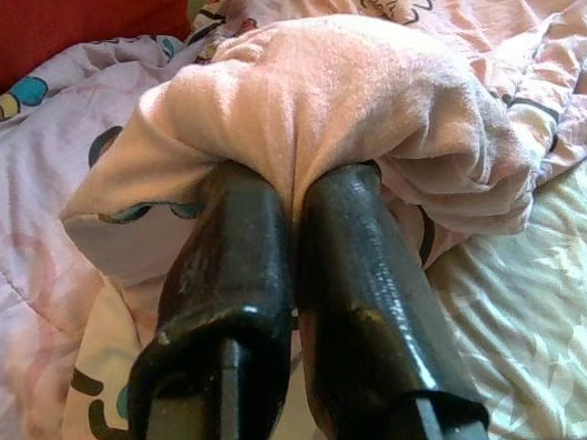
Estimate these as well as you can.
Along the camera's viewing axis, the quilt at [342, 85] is 7.9 cm out.
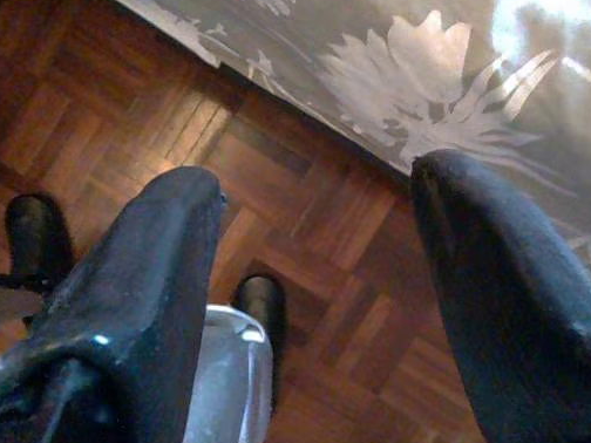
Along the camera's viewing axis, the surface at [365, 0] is 25.6 cm out.
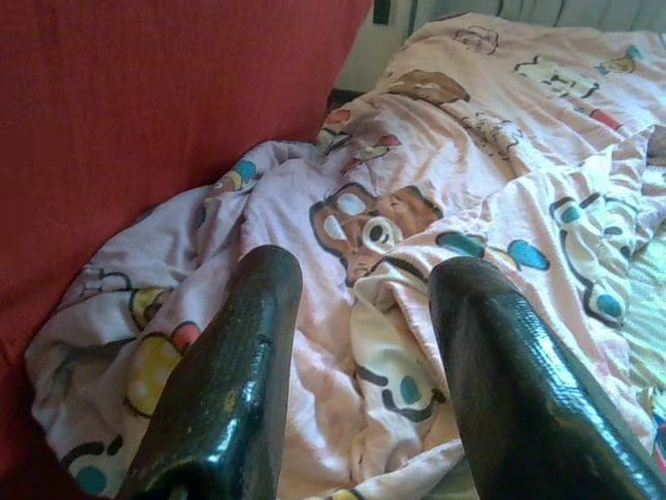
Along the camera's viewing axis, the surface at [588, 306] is 46.8 cm out.
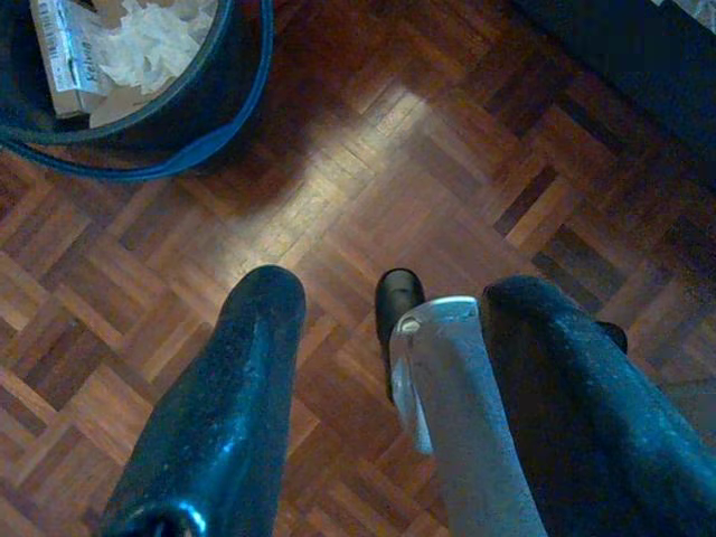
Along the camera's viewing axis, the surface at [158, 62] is 48.7 cm out.
